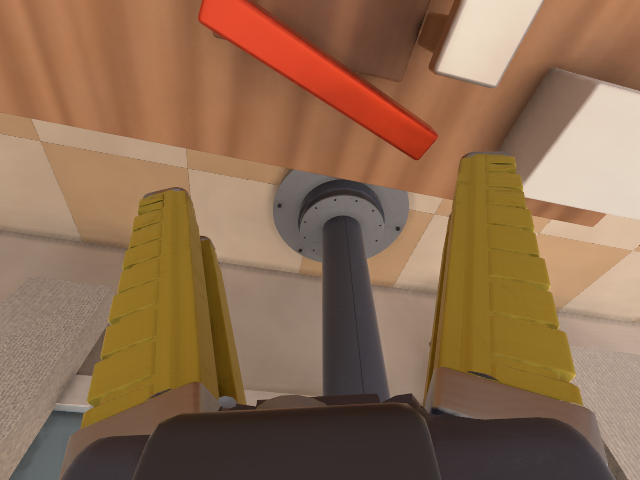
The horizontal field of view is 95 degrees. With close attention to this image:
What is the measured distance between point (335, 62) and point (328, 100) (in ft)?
0.049

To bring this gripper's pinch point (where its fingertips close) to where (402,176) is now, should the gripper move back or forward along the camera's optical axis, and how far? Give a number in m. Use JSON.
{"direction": "forward", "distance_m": 0.122}

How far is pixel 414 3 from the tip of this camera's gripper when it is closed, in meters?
0.115

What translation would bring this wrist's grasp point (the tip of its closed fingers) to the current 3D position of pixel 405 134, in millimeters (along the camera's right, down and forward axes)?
(40, -35, -5)

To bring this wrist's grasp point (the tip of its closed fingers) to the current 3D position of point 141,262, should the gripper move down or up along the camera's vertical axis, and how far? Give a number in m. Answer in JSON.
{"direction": "down", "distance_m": 0.023}

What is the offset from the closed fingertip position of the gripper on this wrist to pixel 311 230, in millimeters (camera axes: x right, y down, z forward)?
(-33, -20, 945)

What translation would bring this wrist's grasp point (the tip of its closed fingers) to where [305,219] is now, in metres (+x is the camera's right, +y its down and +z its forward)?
(-0.054, -0.059, 0.912)

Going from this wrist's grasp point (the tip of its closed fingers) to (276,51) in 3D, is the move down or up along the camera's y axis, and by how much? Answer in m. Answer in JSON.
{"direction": "up", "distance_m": 0.061}

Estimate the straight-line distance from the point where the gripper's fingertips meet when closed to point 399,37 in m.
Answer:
0.104

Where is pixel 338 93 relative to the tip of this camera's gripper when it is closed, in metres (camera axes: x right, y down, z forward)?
(0.007, -0.049, -0.017)

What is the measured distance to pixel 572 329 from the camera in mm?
1543

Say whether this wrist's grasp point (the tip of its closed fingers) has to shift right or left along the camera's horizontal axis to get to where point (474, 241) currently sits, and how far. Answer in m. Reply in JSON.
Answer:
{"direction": "right", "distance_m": 0.043}

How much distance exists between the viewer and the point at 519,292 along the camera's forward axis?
0.068 metres

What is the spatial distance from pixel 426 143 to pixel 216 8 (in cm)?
10.5

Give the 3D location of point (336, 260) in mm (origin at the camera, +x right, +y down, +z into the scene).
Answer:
(50, 62, 881)

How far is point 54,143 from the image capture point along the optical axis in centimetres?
100.9

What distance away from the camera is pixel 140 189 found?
1126 millimetres

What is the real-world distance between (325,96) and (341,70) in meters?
0.012

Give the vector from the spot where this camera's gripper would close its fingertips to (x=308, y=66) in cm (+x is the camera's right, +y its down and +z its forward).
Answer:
(-0.6, -5.7, -2.4)

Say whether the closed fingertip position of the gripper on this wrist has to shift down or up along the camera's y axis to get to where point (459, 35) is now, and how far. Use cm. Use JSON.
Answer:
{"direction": "up", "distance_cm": 6.3}
